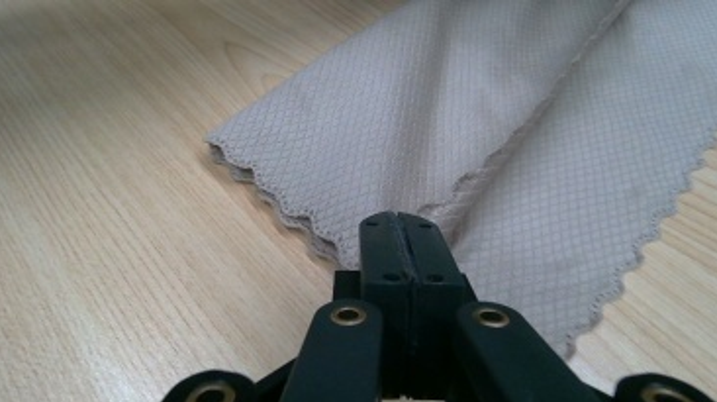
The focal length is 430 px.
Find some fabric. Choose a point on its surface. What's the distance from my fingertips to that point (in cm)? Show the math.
Where the fingertips would meet: pixel (393, 260), depth ≈ 11.2 cm
Fabric: pixel (514, 118), depth ≈ 16.4 cm
Forward = object depth - fingertip depth = 16.4 - 11.2 = 5.2 cm
Right of the fingertips ≈ 5.1 cm
Down from the fingertips ≈ -5.1 cm
Total distance = √(forward² + right² + down²) = √(5.2² + 5.1² + (-5.1)²) = 8.9 cm
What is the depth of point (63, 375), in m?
0.11
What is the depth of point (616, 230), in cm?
13.6
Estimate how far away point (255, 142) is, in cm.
13.5
